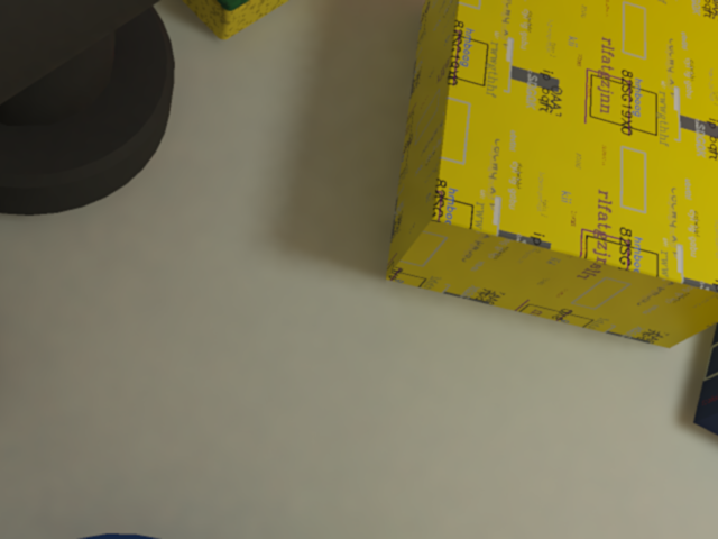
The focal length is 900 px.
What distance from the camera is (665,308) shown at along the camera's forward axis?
43.7cm

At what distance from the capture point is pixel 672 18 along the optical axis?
18.76 inches

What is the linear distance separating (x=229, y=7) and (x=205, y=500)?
0.242m

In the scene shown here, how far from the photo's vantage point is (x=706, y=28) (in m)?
0.480

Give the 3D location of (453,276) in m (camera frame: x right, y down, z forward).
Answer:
(0.046, 0.004, 0.437)

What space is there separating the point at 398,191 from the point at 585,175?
0.320 feet

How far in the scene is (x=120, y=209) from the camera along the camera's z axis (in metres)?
0.428

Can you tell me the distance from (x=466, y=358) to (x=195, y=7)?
0.232 meters

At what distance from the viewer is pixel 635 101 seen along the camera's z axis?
446 millimetres

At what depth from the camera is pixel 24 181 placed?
0.385 metres

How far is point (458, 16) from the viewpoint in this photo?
43.8cm

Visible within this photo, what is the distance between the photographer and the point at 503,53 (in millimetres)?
436

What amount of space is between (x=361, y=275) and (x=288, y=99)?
10.5 centimetres

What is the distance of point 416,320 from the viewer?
447mm

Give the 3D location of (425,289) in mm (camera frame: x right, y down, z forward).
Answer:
(34, 10, 454)

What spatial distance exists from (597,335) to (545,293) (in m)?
0.051

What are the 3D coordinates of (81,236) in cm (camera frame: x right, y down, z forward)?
(-13.0, -1.5, 41.7)
